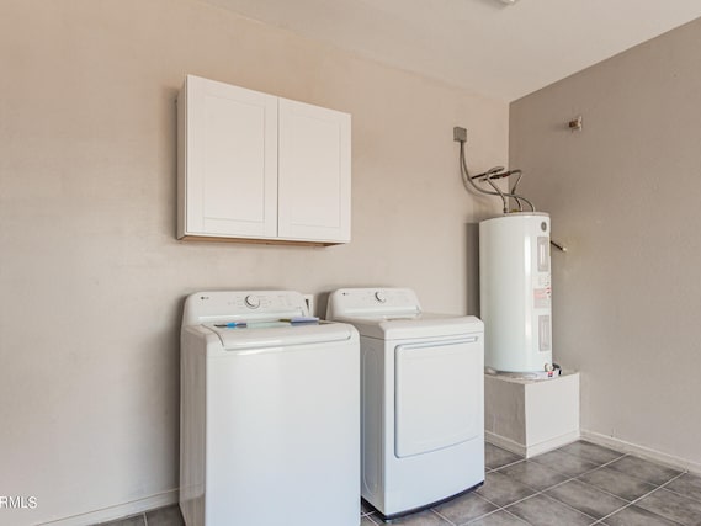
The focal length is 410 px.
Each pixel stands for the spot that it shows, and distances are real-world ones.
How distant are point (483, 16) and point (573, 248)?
165 centimetres

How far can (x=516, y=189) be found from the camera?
3339 mm

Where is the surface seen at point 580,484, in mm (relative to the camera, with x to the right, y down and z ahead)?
(1208, 1163, 2142)

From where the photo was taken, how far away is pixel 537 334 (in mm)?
2703

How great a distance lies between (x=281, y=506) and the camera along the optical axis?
1523 millimetres

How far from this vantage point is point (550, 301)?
279 centimetres

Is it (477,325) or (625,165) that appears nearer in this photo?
(477,325)

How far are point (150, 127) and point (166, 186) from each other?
29 centimetres

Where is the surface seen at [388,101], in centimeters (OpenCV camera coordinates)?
(26, -110, 276)

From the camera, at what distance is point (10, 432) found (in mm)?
1632

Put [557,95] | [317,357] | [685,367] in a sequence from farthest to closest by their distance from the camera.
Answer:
[557,95]
[685,367]
[317,357]

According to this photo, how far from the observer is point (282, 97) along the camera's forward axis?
2.16 meters

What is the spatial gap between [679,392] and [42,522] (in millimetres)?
3254

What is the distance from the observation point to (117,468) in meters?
1.84

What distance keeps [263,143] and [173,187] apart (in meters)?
0.50

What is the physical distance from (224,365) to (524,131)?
117 inches

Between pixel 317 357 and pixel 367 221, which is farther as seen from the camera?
pixel 367 221

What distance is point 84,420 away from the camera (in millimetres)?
1773

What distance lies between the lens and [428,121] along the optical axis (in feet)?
9.66

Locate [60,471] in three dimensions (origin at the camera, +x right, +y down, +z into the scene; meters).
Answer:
(-1.24, 0.89, 1.72)

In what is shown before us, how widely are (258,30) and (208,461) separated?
217 cm

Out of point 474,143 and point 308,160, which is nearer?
point 308,160

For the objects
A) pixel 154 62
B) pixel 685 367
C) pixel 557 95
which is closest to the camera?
pixel 154 62
